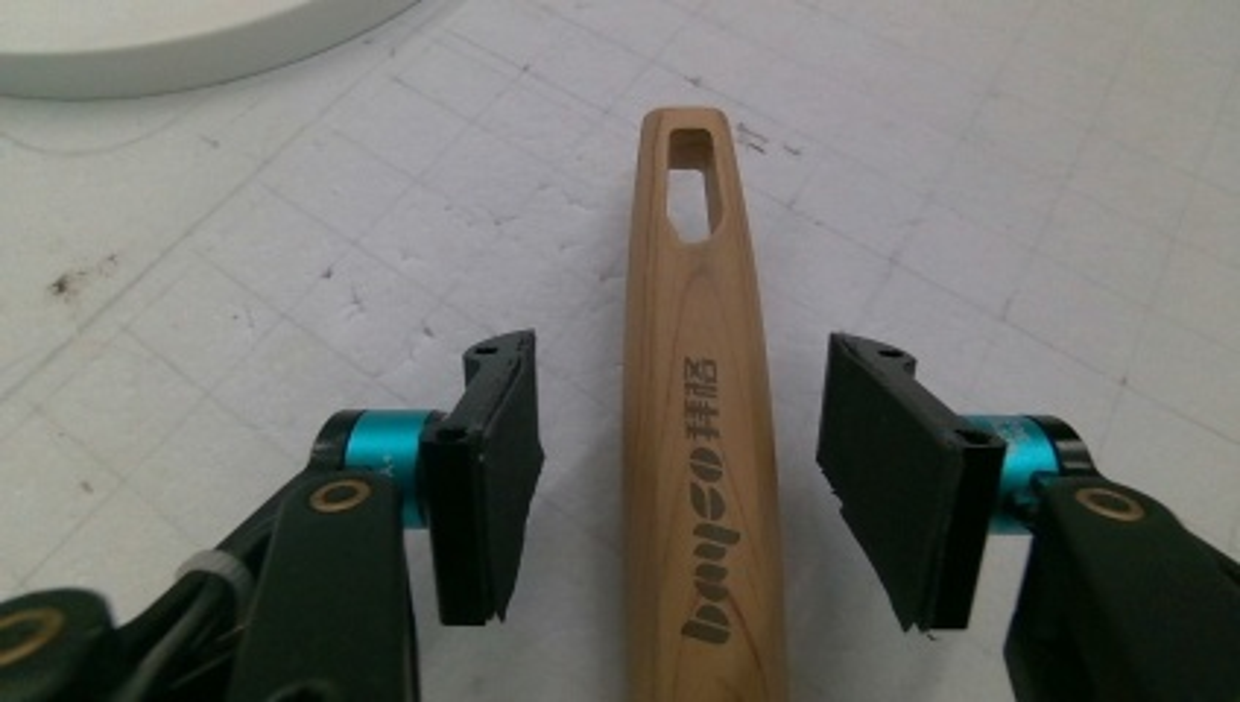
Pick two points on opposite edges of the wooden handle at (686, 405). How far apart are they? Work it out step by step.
True size: about 2.2 cm
Edges: (624, 407), (770, 404)
Size in pixels = sqrt((770 - 624)^2 + (407 - 404)^2) = 146 px
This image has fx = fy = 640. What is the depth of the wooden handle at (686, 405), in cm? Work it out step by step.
Depth = focal length * true size / size in pixels = 640 * 2.2 / 146 = 9.6 cm
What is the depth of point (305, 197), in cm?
13.7
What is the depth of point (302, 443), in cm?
11.5
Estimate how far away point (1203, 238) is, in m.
0.134
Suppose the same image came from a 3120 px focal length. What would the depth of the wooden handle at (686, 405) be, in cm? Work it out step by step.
Depth = focal length * true size / size in pixels = 3120 * 2.2 / 146 = 47.0 cm
